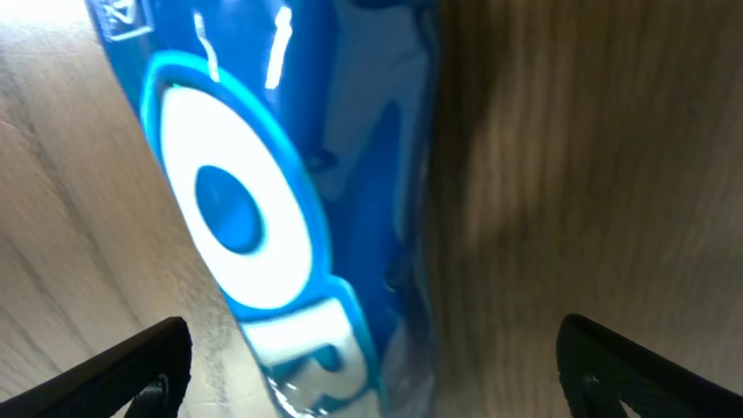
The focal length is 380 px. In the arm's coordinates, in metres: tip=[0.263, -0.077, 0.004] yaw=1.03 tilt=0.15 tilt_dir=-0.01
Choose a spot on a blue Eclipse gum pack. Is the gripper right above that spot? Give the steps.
Blue Eclipse gum pack: at (276, 86)
Spot straight below the gripper: (363, 292)
Offset right in the image ≈ -0.012 m
Offset up in the image ≈ 0.070 m
Image right, in the arm's axes = (cos(yaw), sin(yaw)) = (cos(1.03), sin(1.03)) = (0.515, 0.857)
Image up, in the arm's axes = (-sin(yaw), cos(yaw)) = (-0.857, 0.515)
Move = offset right × image right + offset up × image up = -0.012 × (0.515, 0.857) + 0.070 × (-0.857, 0.515) = (-0.066, 0.026) m
Target = tip + move = (0.263, -0.077) + (-0.066, 0.026) = (0.197, -0.051) m
Length of the move = √((-0.066)² + 0.026²) = 0.071 m
Lined up (within 0.02 m)? 0.071 ≥ 0.02, so no
